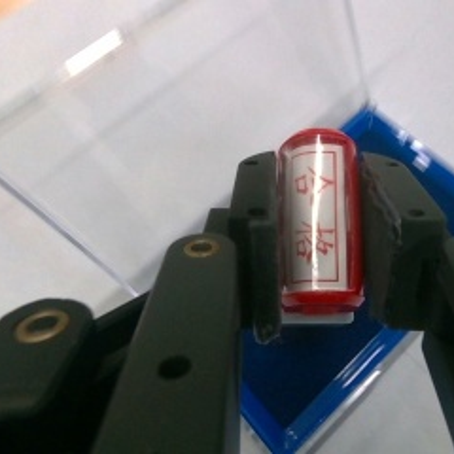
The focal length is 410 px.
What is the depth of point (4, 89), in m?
0.235
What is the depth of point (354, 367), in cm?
15.1
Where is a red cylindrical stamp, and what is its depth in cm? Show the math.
Location: (318, 161)
Edge pixels: (317, 129), (323, 312)
Size in the image = √((323 − 317)² + (312 − 129)²) = 183 px
Actual size ≈ 4.8 cm
Depth = focal length × actual size / size in the image = 410 × 4.8 / 183 = 10.8 cm
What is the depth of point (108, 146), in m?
0.213
